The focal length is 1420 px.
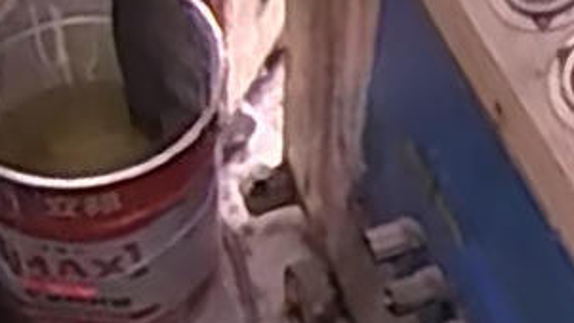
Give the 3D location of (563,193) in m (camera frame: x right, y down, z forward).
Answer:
(0.185, 0.022, 0.961)

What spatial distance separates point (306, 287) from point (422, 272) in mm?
422

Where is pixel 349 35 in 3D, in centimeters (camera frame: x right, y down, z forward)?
(5.9, -11.9, 135.6)

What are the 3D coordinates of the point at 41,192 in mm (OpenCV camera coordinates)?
(-250, 31, 1437)

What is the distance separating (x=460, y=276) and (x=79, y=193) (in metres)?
0.41

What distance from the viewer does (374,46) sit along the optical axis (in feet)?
4.21

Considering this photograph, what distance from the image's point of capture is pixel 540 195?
3.210ft

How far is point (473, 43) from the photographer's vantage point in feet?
3.43

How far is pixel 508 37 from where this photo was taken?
101.4 cm

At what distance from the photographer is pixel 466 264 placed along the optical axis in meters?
1.22

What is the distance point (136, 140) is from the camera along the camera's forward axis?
1.73m

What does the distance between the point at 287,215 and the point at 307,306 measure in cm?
13.2

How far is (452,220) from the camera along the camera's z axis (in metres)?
1.23

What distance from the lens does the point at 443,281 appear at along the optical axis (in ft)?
4.11

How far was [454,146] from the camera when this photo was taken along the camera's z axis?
119.7 cm

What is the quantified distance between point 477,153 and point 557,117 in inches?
8.20

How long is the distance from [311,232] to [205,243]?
5.39 inches
